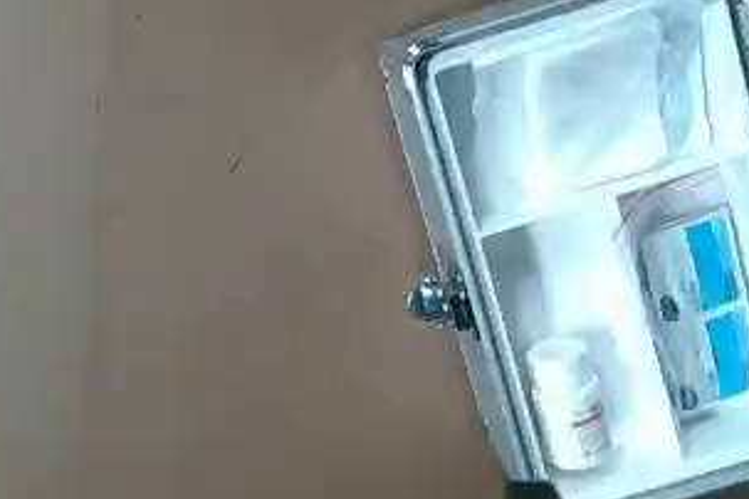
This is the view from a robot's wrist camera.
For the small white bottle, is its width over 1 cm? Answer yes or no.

yes

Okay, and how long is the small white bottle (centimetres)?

6.3 cm

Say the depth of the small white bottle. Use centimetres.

46.3 cm

